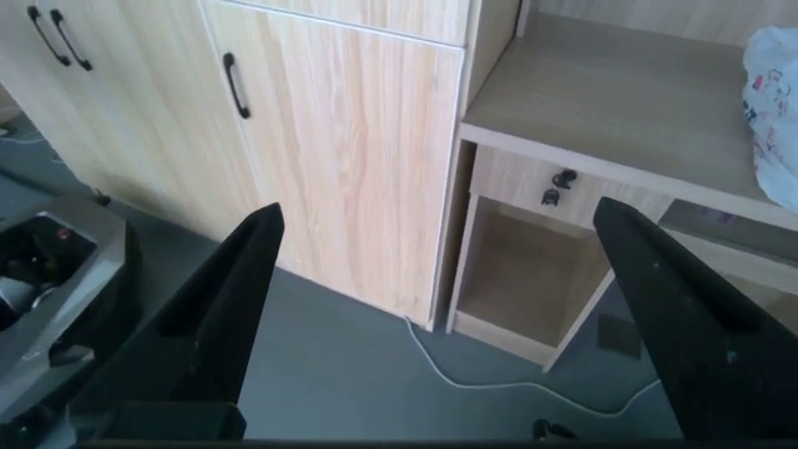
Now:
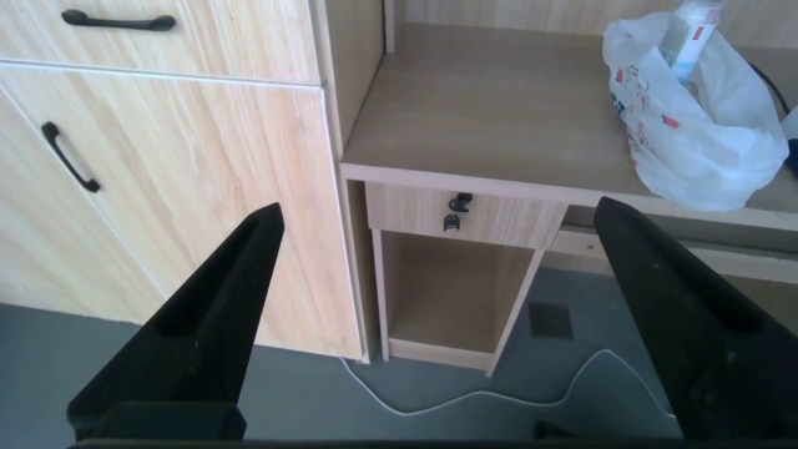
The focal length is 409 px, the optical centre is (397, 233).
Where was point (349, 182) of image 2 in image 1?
[463, 143]
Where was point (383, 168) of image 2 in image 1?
[498, 134]
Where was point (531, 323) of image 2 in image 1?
[599, 334]
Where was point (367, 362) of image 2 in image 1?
[430, 329]
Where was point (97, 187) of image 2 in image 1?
[248, 115]
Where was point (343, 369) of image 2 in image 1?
[406, 330]
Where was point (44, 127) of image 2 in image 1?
[224, 57]
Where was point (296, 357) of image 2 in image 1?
[366, 309]
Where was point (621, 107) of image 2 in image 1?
[752, 115]
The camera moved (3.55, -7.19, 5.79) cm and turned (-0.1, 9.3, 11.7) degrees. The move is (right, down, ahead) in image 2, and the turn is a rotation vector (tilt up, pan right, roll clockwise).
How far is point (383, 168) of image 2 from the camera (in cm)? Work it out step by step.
Same point in image 1: (498, 134)
Lens distortion: small
With the camera's turn undone = (498, 134) rotated by (0.1, -9.3, -11.7) degrees = (409, 124)
Parallax in y = 124 - 168 = -44 px
Pixels from centre = 124 - 233 = -109 px
Depth = (focal length * move down - pixels from centre * move ahead) / parallax = (409 * (-7.19) - (-109) * 5.79) / (-44) = (-2940.71 - (-631.11)) / (-44) = -2309.6 / (-44) = 52.5 cm
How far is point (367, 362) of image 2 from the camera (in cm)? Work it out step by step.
Same point in image 1: (430, 329)
Lens distortion: small
With the camera's turn undone = (430, 329) rotated by (0.1, -9.3, -11.7) degrees = (383, 326)
Parallax in y = 326 - 362 = -36 px
Pixels from centre = 326 - 233 = 93 px
Depth = (focal length * move down - pixels from centre * move ahead) / parallax = (409 * (-7.19) - 93 * 5.79) / (-36) = (-2940.71 - 538.47) / (-36) = -3479.18 / (-36) = 96.6 cm
